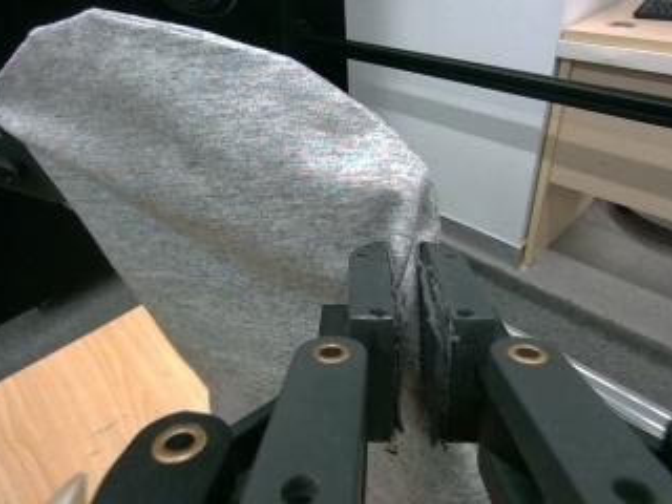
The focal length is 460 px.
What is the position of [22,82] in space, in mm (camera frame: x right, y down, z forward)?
(-95, -52, 144)

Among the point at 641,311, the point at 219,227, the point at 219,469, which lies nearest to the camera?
the point at 219,469

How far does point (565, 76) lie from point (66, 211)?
1.45 m

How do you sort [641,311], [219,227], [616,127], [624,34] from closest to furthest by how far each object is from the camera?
1. [219,227]
2. [624,34]
3. [616,127]
4. [641,311]

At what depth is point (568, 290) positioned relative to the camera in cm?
137.5

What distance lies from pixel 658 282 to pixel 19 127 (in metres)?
1.65

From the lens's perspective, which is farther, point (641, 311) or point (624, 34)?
point (641, 311)

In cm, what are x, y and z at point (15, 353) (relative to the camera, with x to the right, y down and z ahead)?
(-93.6, 29.9, 138.9)

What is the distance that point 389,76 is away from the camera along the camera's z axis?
151.6cm

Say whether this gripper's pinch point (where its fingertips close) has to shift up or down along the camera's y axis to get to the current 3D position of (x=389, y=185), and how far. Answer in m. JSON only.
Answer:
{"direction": "up", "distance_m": 0.021}

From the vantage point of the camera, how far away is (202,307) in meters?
0.15

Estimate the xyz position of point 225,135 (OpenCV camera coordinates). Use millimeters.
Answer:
(-26, -28, 111)

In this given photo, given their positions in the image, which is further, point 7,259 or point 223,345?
point 7,259

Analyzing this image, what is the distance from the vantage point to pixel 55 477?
1.421 ft

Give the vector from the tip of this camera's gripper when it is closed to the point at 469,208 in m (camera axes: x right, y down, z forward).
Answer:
(0.442, -0.154, 1.428)

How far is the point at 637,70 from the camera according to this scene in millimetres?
980

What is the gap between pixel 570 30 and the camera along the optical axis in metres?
1.07

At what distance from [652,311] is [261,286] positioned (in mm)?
1495

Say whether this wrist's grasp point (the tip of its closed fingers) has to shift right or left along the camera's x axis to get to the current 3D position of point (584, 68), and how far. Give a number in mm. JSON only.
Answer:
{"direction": "right", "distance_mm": 590}

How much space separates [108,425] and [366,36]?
1.41m

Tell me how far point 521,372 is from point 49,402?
1.866 feet

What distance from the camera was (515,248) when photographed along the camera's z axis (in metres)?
1.47

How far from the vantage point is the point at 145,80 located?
119mm

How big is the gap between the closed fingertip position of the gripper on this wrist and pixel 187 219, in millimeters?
60

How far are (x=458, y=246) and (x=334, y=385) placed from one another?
1.60 m

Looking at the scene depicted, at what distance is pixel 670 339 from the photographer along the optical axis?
118.6cm
